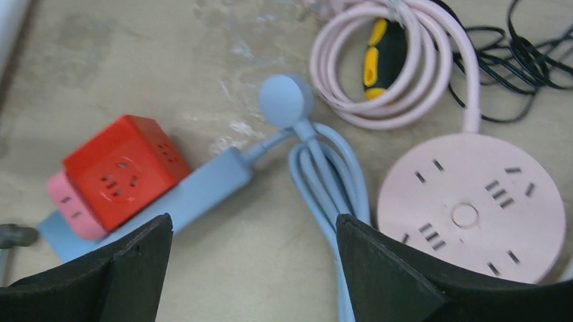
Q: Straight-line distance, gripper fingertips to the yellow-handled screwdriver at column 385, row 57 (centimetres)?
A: 16.0 cm
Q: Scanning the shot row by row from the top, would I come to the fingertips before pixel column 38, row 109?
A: no
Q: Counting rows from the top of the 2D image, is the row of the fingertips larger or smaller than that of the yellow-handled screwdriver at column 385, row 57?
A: larger
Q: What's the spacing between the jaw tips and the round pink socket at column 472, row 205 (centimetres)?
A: 13.9 cm
